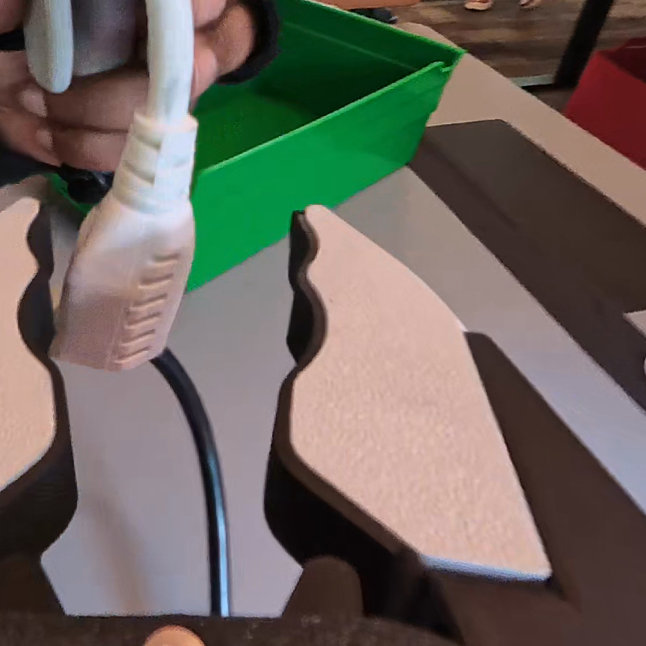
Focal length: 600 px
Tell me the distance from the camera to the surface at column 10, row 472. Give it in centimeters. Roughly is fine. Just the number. 7
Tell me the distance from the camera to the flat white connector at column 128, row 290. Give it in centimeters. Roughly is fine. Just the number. 13
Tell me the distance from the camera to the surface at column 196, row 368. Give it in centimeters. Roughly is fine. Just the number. 36
